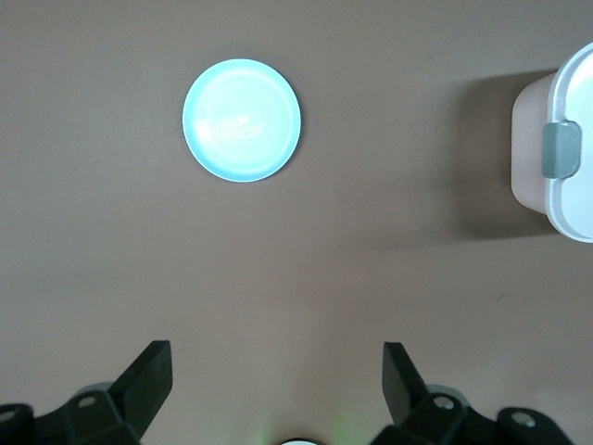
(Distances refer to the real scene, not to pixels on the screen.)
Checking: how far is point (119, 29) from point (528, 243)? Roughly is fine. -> 75 centimetres
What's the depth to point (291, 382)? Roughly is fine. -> 67 centimetres
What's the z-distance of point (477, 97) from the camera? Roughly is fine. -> 55 centimetres
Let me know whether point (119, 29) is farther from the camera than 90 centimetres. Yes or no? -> no
